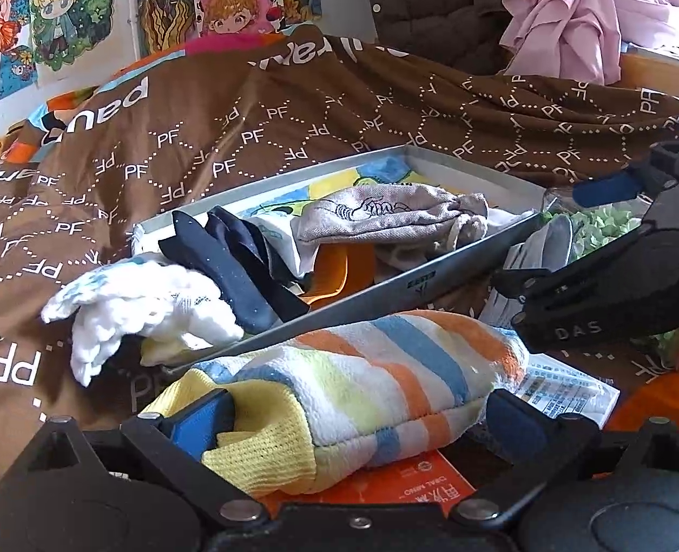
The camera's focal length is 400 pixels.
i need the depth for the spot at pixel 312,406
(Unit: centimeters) I'd estimate 11.7 cm.
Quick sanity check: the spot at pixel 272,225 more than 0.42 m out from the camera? no
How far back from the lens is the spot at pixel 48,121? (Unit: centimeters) The camera is 69.8 cm from the spot at pixel 48,121.
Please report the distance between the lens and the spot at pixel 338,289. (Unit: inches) I'd say 10.1 in.
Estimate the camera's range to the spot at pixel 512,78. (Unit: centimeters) It's 53.4 cm away.
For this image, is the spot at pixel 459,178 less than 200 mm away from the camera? no
